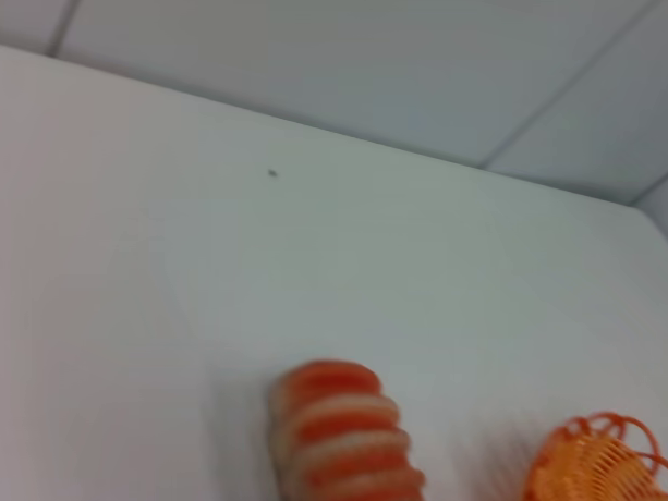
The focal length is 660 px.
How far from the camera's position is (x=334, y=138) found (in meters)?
0.46

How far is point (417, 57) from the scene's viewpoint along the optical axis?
0.44m

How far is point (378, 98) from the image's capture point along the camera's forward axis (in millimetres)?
462

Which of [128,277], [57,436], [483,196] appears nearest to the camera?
[57,436]

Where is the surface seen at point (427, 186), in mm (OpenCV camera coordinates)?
(72, -49, 510)

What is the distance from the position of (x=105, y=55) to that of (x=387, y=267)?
0.655 feet

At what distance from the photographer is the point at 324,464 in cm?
24.3

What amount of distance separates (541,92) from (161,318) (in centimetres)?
37.9

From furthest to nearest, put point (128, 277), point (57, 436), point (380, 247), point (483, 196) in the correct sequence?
point (483, 196) > point (380, 247) > point (128, 277) > point (57, 436)

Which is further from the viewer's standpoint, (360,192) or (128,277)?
(360,192)

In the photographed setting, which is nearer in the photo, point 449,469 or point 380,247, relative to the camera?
point 449,469

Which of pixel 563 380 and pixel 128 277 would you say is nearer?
pixel 128 277

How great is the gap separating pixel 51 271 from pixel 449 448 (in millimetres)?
210

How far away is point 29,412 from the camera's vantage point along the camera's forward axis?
0.742 ft

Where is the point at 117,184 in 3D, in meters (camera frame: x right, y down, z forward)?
(-0.102, -0.031, 0.315)

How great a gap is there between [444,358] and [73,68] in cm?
25.7

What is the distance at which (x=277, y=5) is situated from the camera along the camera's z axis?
0.37 metres

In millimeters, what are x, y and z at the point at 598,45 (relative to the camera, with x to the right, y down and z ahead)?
(201, -156, 510)

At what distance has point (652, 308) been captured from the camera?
0.64m

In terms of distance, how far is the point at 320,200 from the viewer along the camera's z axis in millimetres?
408

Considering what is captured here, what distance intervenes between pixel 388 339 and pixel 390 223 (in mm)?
101

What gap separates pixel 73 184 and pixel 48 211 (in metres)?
0.02

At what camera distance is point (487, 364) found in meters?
0.41
